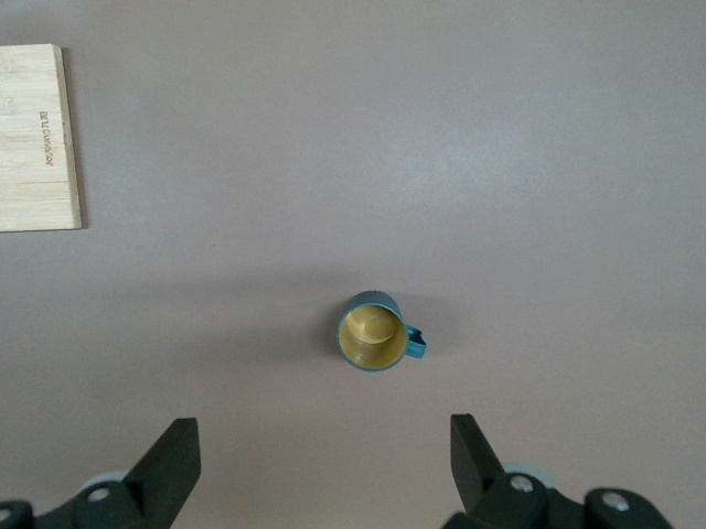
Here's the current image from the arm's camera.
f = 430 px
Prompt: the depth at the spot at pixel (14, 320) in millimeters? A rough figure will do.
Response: 616 mm.

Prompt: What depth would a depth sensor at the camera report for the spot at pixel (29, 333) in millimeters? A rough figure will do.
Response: 618 mm.

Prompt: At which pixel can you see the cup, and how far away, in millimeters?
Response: (380, 333), 587 mm

